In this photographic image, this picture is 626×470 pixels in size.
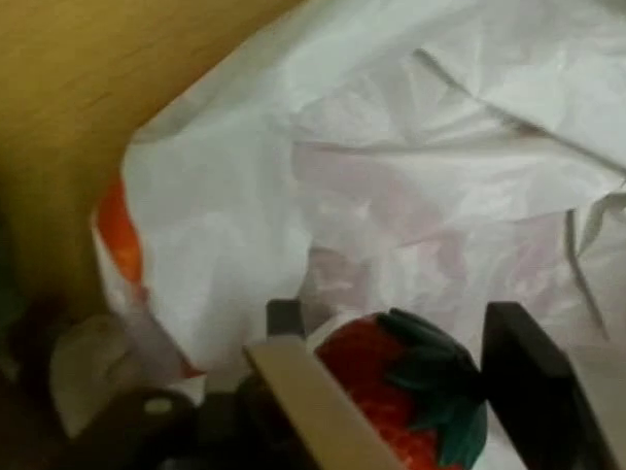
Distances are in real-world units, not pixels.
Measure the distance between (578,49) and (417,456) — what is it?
0.674 feet

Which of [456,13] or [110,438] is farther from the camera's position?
[456,13]

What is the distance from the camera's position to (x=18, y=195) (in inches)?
11.64

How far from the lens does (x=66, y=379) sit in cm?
26.9

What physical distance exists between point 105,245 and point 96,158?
40 mm

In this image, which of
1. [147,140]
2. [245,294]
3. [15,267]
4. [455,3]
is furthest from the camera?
[15,267]

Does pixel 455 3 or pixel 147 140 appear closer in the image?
pixel 455 3

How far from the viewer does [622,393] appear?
12.8cm

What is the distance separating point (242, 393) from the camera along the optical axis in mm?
123

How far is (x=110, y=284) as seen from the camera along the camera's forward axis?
0.952 ft

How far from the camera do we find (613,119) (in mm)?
298

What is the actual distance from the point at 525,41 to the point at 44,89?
7.35 inches

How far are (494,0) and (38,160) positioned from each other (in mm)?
179

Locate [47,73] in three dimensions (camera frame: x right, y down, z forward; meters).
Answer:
(-0.102, -0.062, 0.284)

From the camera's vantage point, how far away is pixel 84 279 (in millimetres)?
311

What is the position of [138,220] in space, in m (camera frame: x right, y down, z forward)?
(-0.062, -0.005, 0.265)

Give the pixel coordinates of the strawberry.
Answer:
(401, 402)

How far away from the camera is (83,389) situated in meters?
0.270
